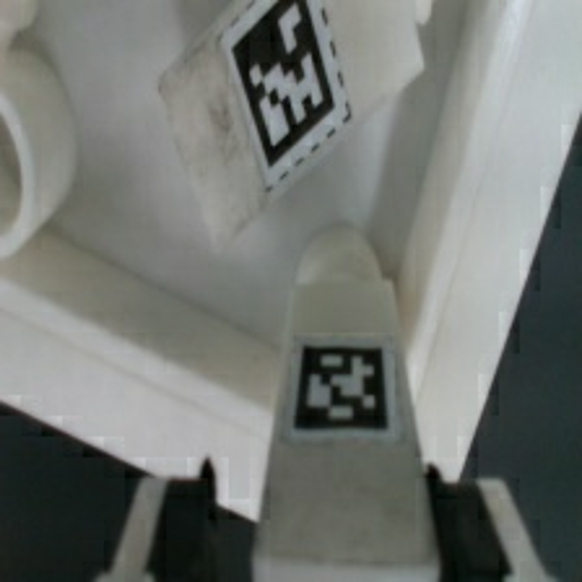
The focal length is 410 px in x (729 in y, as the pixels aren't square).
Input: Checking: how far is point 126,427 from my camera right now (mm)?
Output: Approximately 143 mm.
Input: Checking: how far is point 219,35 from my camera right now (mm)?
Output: Approximately 108 mm.
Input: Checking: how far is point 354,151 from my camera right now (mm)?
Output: Approximately 144 mm.
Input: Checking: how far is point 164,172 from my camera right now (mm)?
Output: Approximately 147 mm.
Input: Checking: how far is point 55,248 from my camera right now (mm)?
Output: Approximately 149 mm.
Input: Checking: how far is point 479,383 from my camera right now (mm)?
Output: Approximately 133 mm.
